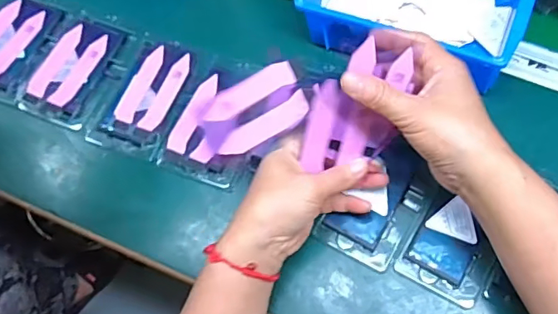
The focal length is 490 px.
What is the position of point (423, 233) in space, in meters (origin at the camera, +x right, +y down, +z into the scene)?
(0.125, 0.067, 0.410)

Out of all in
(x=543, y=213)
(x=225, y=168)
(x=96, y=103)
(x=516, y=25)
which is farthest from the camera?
(x=96, y=103)

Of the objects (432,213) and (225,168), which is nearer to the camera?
(432,213)

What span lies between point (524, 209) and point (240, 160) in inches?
10.18

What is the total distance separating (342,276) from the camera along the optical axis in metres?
0.415

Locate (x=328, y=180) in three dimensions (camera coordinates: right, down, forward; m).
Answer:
(0.039, 0.018, 0.378)

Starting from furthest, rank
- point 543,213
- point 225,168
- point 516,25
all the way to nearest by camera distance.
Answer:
point 225,168, point 516,25, point 543,213

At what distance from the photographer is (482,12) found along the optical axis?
475 mm

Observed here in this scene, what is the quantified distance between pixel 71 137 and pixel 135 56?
0.331ft

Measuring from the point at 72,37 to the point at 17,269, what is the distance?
1.894 ft

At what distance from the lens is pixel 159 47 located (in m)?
0.527

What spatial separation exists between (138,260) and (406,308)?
242 millimetres

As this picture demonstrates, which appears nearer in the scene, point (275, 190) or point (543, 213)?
point (543, 213)

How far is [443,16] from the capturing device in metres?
0.475

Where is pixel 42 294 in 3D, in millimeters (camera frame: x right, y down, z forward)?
(-450, 271, 1039)

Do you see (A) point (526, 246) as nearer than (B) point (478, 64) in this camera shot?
Yes

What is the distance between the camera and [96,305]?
120.8 centimetres

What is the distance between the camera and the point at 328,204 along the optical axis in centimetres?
42.0

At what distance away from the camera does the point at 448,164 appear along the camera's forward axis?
0.321 m

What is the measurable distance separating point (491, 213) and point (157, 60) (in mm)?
359

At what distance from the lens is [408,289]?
15.62 inches

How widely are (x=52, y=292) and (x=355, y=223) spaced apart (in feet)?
2.807

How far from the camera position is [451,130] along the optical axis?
312mm
